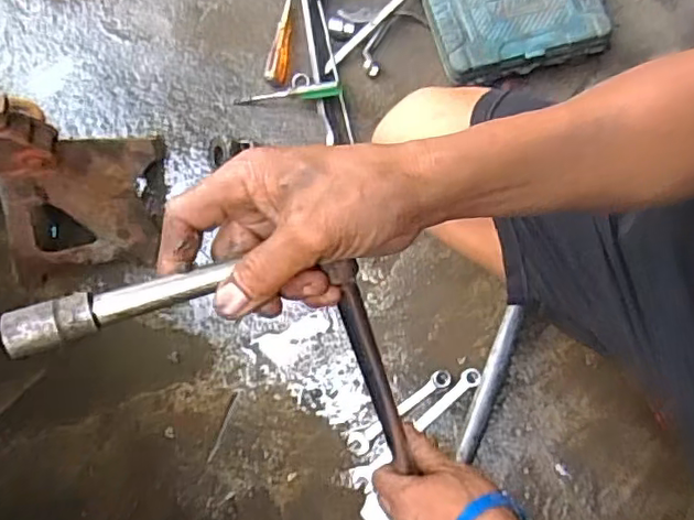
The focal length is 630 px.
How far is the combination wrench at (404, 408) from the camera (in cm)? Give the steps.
Opposite edges: (360, 446), (450, 374)
Actual span across the view ≈ 14.2 cm
Apparent span = √((450 − 360)² + (446 − 374)²) = 115 px
Distance = focal length × actual span ÷ apparent span = 630 × 14.2 ÷ 115 = 77.8 cm
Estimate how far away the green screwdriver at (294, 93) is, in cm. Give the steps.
Opposite edges: (233, 104), (341, 87)
Actual span across the view ≈ 16.0 cm
Apparent span = √((341 − 233)² + (104 − 87)²) = 109 px
Distance = focal length × actual span ÷ apparent span = 630 × 16.0 ÷ 109 = 92.5 cm
